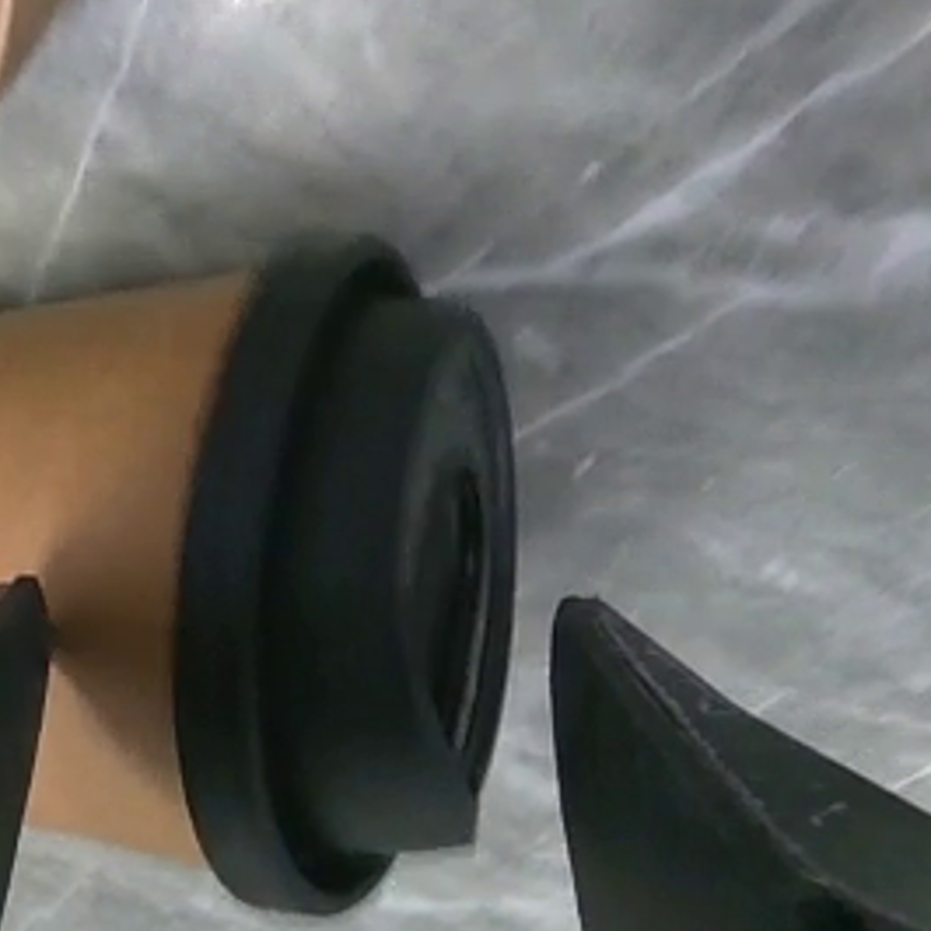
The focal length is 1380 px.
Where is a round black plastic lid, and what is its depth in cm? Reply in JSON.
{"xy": [348, 547], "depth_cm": 14.1}
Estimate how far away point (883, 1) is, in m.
0.177
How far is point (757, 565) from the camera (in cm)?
23.0
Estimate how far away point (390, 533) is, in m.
0.140
